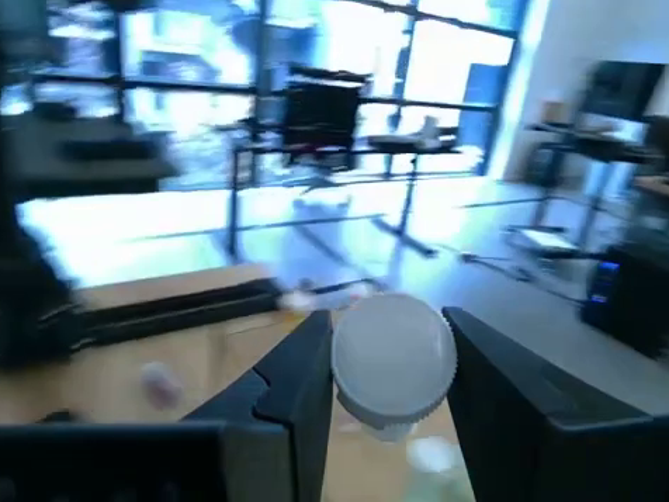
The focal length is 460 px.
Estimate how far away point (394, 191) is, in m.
4.20
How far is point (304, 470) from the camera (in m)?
0.07
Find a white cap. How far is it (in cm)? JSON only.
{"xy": [392, 339], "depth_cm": 9.3}
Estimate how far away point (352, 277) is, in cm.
279.9
